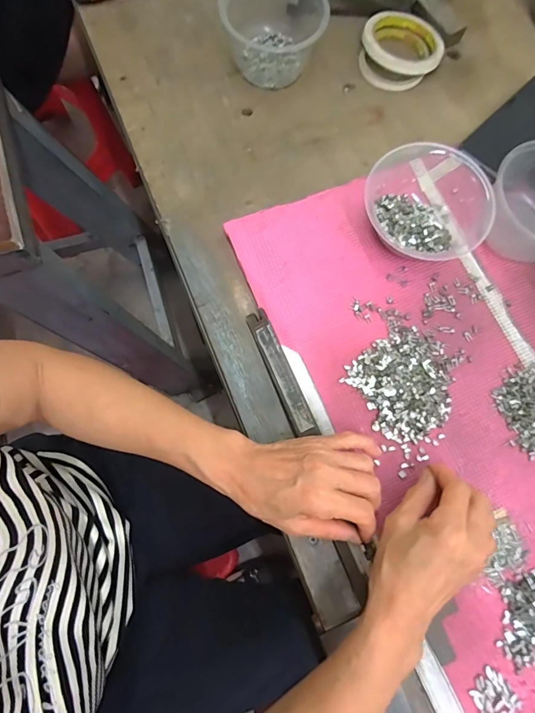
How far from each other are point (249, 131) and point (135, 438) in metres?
0.368

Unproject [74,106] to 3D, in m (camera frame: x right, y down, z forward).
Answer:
(-0.547, -0.707, 1.179)

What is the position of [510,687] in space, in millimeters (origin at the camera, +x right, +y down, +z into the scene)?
(206, 282, 327)

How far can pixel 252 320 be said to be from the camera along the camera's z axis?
0.408 metres

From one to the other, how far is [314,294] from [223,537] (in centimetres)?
38.4

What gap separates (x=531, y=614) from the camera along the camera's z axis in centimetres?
33.7

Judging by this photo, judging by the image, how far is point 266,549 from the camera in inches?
39.16

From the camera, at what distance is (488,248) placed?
442 mm

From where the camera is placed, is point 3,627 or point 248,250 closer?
point 3,627

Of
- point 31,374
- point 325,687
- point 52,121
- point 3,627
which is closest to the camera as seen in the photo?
point 3,627

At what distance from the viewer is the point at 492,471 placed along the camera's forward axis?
1.240ft

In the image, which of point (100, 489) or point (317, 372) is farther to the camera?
point (100, 489)

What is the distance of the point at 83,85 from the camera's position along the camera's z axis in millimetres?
1152

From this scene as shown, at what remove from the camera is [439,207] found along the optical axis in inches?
17.75

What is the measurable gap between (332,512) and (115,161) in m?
1.158

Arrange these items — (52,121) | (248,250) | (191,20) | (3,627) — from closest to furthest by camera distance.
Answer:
1. (3,627)
2. (248,250)
3. (191,20)
4. (52,121)

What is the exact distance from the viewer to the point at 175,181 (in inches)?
18.05

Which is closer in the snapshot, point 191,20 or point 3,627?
point 3,627

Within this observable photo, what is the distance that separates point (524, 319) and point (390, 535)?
0.894ft

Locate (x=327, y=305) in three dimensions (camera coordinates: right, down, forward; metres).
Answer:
(0.061, -0.050, 0.415)

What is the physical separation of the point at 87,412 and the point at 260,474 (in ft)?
0.512

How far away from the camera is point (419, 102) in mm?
499

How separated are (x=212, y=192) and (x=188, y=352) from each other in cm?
66.4
